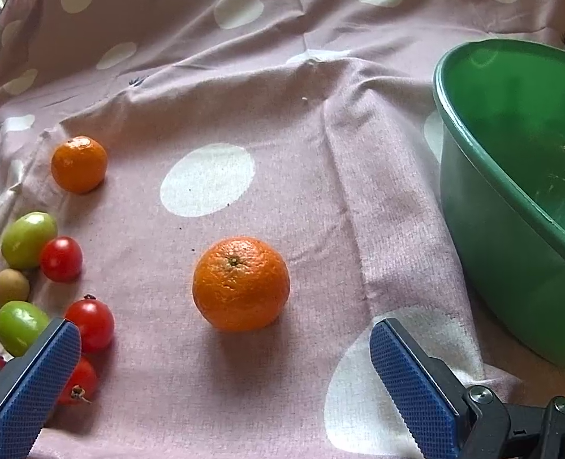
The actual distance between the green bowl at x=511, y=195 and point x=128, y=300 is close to 19 centimetres.
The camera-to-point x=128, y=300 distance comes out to 18 centimetres.
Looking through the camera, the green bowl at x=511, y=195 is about 9 centimetres away.
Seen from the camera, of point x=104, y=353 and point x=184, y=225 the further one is point x=184, y=225.
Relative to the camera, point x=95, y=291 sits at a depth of 18 centimetres.
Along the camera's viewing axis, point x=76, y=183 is 23 centimetres out.
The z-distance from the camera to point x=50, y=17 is 43 centimetres.
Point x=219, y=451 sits 12 centimetres from the camera.
